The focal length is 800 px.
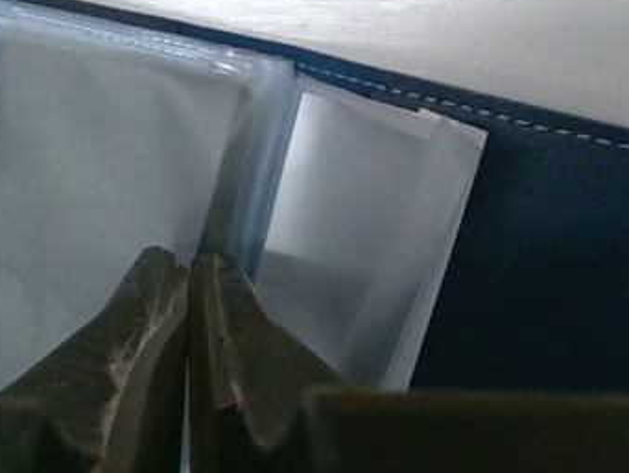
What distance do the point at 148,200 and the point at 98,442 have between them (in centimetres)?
10.4

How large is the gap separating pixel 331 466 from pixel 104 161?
136 mm

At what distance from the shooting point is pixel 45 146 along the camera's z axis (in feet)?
0.546

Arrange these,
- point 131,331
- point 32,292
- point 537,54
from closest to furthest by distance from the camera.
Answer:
point 131,331 → point 537,54 → point 32,292

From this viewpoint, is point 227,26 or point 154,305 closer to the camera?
point 154,305

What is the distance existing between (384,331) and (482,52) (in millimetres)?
55

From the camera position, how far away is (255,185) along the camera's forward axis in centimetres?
15.7

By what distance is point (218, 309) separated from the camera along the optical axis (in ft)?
0.369

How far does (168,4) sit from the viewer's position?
157 mm

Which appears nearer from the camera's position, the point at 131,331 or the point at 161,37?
the point at 131,331

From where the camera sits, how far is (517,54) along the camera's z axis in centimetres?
14.6

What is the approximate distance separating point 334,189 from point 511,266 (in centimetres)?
3.5

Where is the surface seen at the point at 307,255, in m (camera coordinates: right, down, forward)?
(-0.002, 0.004, 0.158)

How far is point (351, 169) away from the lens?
15.3cm

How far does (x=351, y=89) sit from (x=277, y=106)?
1.4 centimetres

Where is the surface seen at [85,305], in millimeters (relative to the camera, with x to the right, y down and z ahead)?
(-51, 15, 173)

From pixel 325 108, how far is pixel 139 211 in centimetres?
4.5

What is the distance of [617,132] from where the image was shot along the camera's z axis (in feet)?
0.477

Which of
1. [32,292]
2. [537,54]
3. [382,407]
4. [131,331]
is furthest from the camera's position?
[32,292]

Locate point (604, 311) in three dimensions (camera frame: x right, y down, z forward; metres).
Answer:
(0.051, 0.013, 0.152)

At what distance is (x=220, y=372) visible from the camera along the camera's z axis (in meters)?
0.091

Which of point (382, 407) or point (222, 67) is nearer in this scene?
point (382, 407)

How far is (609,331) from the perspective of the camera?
153mm
